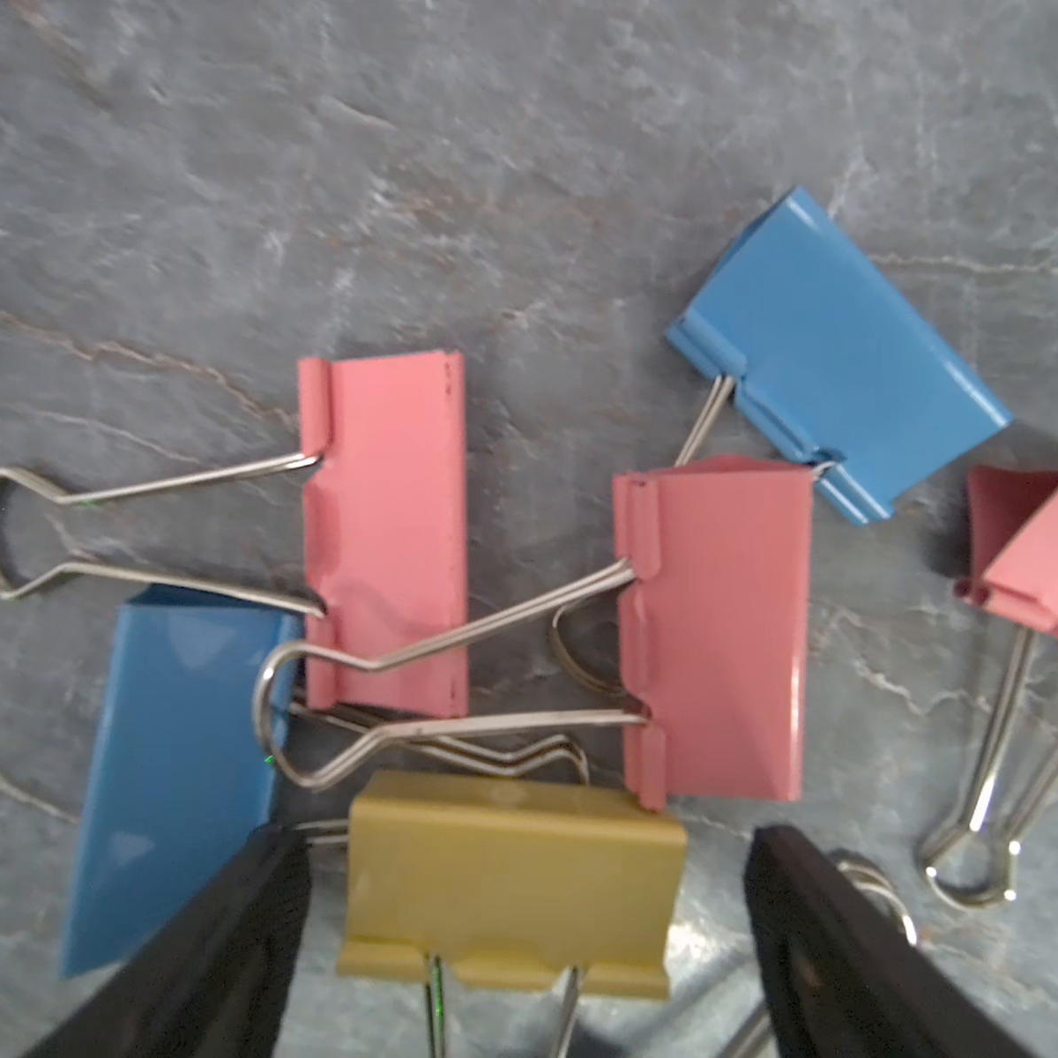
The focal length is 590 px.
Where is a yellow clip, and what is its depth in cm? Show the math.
Position in the image: (518, 879)
Edge pixels: (349, 871), (675, 898)
Size in pixels = √((675 − 349)² + (898 − 871)²) = 327 px
Real size ≈ 5.1 cm
Distance = focal length × real size ÷ size in pixels = 590 × 5.1 ÷ 327 = 9.2 cm
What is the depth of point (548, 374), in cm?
10.7
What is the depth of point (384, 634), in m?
0.092
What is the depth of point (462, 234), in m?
0.104
